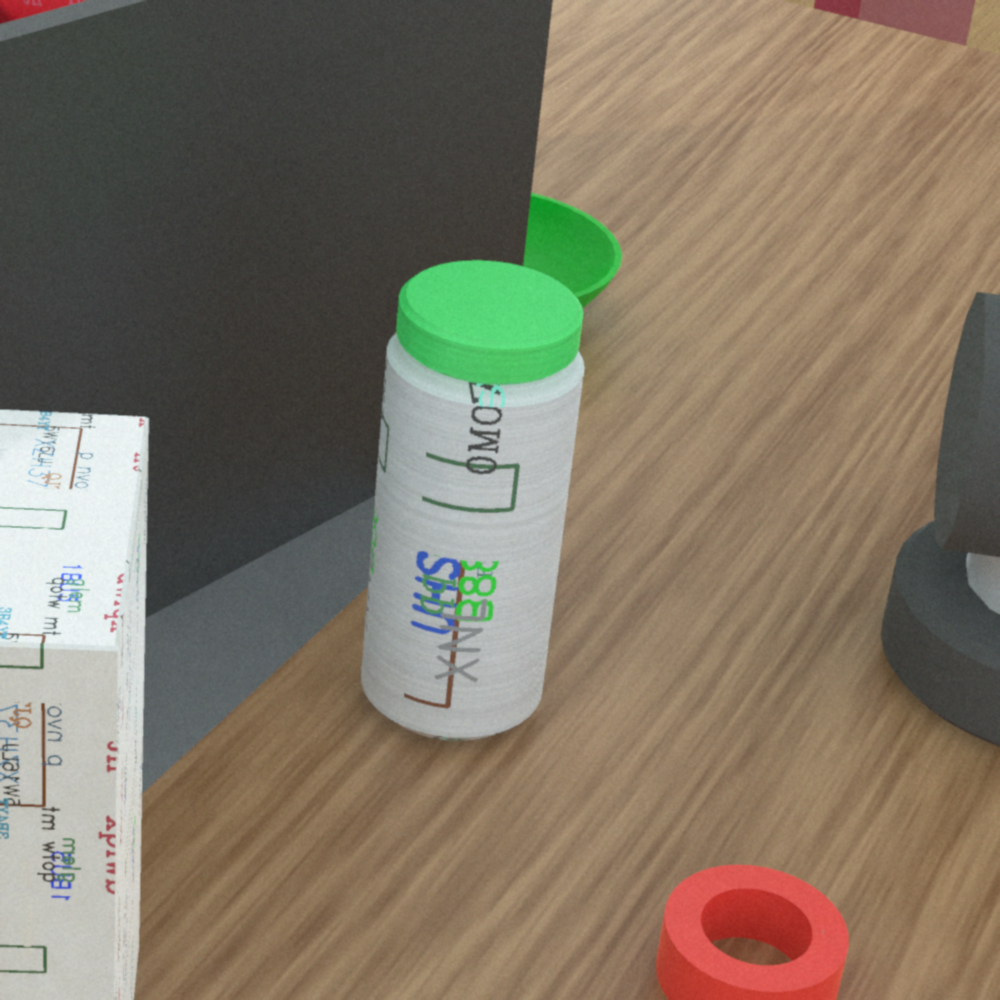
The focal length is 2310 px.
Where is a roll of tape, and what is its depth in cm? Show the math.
Position in the image: (755, 916)
Opposite edges: (661, 932), (847, 932)
Size in the image = 847 − 661 = 186 px
True size ≈ 5.4 cm
Depth = focal length × true size / size in the image = 2310 × 5.4 / 186 = 67.1 cm
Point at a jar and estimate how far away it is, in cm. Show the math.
Position in the image: (471, 497)
Opposite edges: (436, 738), (498, 262)
Size in the image = √((498 − 436)² + (738 − 262)²) = 480 px
True size ≈ 15.3 cm
Depth = focal length × true size / size in the image = 2310 × 15.3 / 480 = 73.6 cm
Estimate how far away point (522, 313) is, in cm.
68.3
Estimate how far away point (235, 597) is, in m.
0.80
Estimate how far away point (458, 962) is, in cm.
65.9
